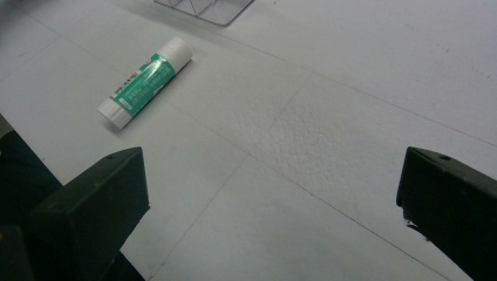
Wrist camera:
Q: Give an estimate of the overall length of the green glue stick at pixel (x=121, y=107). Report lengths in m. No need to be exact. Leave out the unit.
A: 0.09
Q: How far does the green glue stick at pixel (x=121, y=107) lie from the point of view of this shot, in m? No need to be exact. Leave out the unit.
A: 0.21
